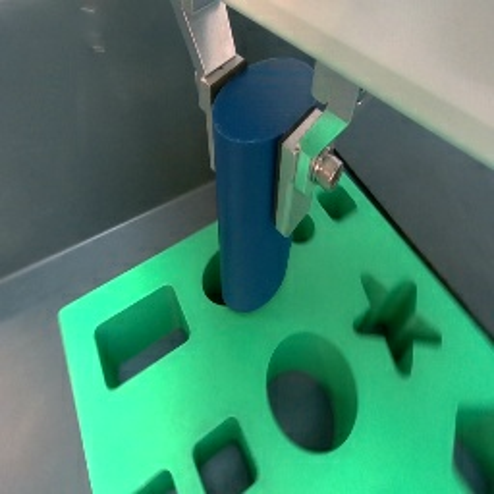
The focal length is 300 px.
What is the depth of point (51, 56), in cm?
20.9
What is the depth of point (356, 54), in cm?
7.2
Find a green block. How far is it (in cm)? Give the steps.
Pixel: (408, 375)
Edges: (62, 335), (483, 335)
Apparent span = 483 - 62 = 421 px
Physical span: about 26.6 cm
Depth = focal length * physical span / apparent span = 300 * 26.6 / 421 = 19.0 cm
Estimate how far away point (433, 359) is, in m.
0.184
